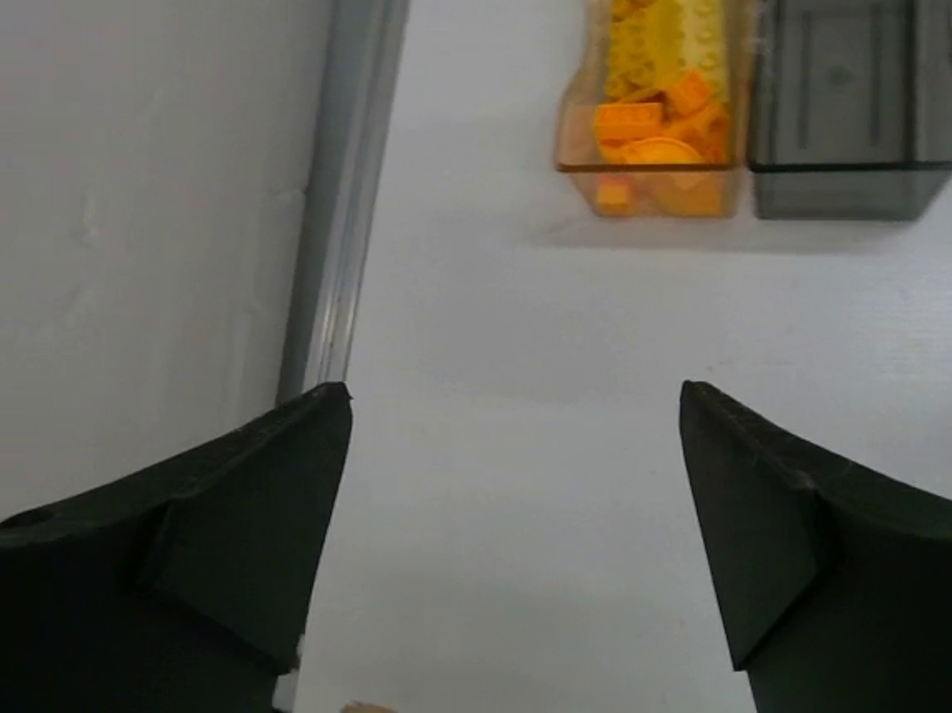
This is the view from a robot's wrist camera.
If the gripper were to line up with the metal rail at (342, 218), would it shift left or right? Left
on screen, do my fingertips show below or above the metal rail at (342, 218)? Below
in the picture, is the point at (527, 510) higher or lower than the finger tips Lower
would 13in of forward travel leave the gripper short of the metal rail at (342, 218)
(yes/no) No
